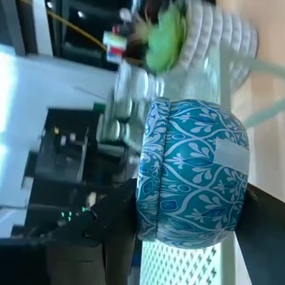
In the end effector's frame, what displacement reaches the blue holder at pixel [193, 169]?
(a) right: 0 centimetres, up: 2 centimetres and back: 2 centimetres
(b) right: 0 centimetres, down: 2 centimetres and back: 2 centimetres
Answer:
a
